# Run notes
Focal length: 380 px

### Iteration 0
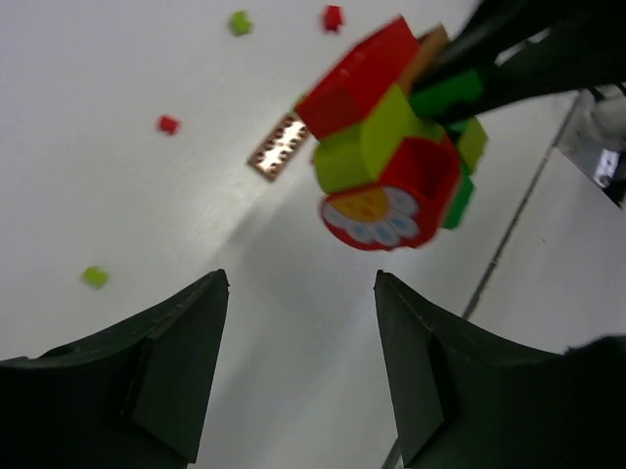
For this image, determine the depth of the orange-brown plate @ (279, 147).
Depth: 36.7 cm.

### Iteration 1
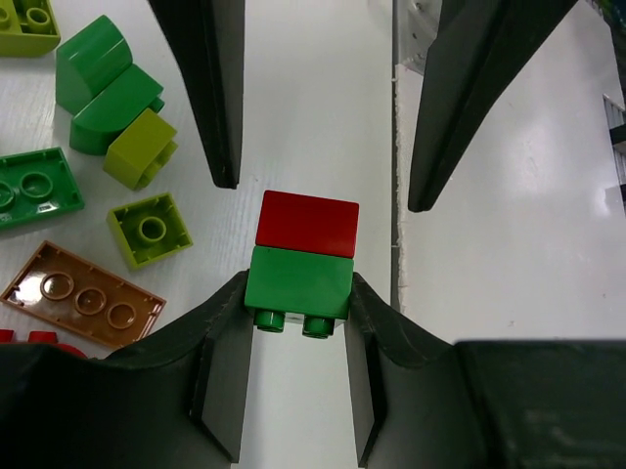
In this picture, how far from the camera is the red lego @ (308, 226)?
12.3 cm or so.

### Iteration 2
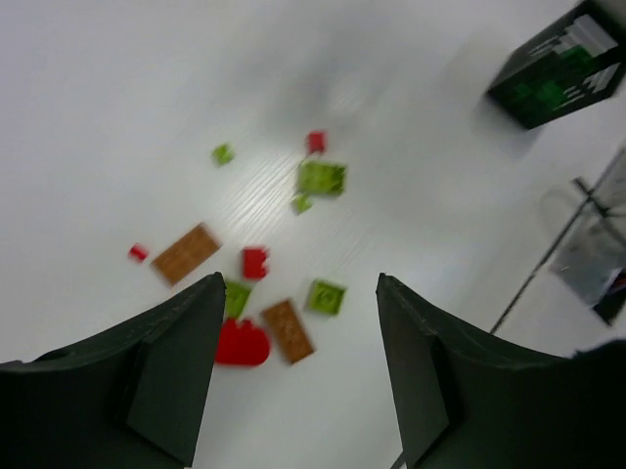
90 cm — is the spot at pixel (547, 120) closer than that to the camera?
Yes

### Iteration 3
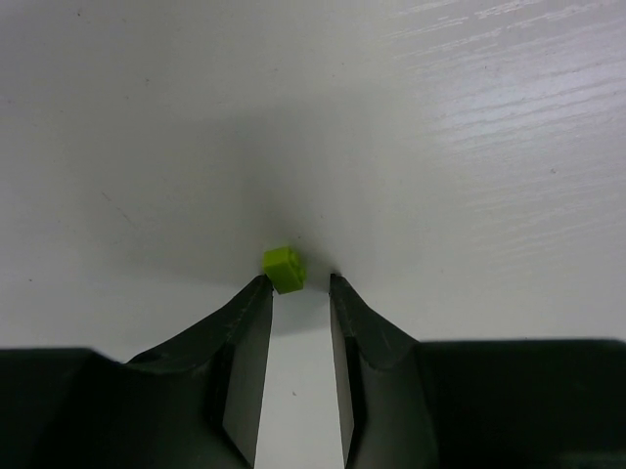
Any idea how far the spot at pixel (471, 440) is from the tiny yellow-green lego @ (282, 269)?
It comes to 10.8 cm.
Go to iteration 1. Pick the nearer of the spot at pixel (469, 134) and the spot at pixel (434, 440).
The spot at pixel (434, 440), I think.
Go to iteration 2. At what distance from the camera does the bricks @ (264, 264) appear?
Its depth is about 40.2 cm.
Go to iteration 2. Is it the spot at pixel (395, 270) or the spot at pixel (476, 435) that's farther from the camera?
The spot at pixel (395, 270) lies farther out.
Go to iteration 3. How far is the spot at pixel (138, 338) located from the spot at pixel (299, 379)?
I get 8.0 cm.
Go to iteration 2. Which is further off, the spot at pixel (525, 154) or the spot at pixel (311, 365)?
The more distant is the spot at pixel (525, 154).
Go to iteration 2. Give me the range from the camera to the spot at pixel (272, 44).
Depth: 41.4 cm.
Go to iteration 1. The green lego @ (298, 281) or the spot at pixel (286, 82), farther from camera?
The spot at pixel (286, 82) is the more distant one.
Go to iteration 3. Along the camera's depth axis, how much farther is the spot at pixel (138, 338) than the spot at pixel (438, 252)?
Close to 3.6 cm.
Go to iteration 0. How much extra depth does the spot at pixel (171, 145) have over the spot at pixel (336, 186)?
I'd say 17.0 cm.
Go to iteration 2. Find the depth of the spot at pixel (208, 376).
13.1 cm, roughly.
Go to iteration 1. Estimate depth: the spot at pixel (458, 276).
Its depth is about 35.0 cm.
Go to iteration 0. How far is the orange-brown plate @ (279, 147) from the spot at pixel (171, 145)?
Roughly 9.7 cm in a straight line.
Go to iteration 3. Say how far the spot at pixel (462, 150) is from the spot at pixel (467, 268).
roughly 5.0 cm
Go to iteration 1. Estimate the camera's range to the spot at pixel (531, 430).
Around 2.9 cm.
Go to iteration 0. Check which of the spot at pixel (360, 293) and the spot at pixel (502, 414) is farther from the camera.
The farther one is the spot at pixel (360, 293).
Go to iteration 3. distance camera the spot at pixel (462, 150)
I'd estimate 11.2 cm.
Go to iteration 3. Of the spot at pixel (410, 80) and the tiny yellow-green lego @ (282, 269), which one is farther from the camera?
Looks like the tiny yellow-green lego @ (282, 269).
